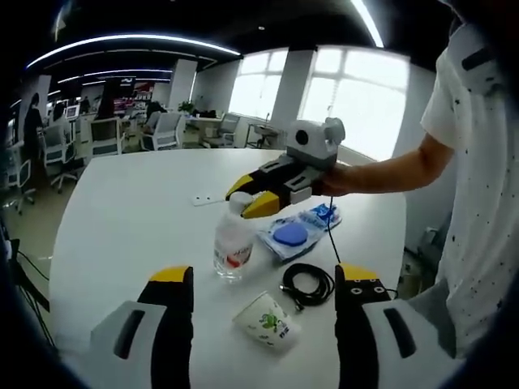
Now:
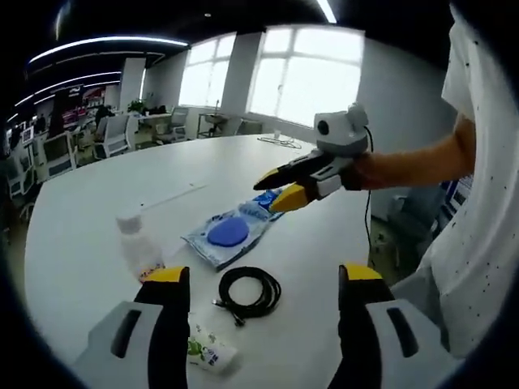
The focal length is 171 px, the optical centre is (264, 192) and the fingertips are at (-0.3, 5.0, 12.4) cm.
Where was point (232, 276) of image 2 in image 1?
[294, 270]
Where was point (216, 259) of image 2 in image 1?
[282, 254]
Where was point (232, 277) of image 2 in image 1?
[294, 271]
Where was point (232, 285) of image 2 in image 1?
[295, 277]
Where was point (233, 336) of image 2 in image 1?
[296, 317]
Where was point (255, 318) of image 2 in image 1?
[311, 306]
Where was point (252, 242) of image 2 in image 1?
[311, 245]
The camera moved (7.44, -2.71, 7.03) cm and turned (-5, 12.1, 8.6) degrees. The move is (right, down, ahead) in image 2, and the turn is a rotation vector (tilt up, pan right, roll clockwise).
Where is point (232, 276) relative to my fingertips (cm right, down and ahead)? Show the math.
In image 1: (294, 270)
Lens distortion: too large to triangulate
Estimated depth ≈ 28.7 cm
Right of the camera ≈ -5.9 cm
Down from the camera ≈ 15.7 cm
From the fingertips = (right, down, depth) − fingertips = (-5.9, 15.7, 28.7) − (-0.3, 5.0, 12.4) = (-5.6, 10.7, 16.3) cm
Between the fingers? no
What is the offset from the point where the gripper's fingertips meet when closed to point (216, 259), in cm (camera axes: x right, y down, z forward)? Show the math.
In image 1: (282, 254)
Lens distortion: too large to triangulate
Estimated depth ≈ 30.6 cm
Right of the camera ≈ -9.4 cm
Down from the camera ≈ 13.1 cm
From the fingertips = (right, down, depth) − fingertips = (-9.4, 13.1, 30.6) − (-0.3, 5.0, 12.4) = (-9.1, 8.1, 18.2) cm
Between the fingers? no
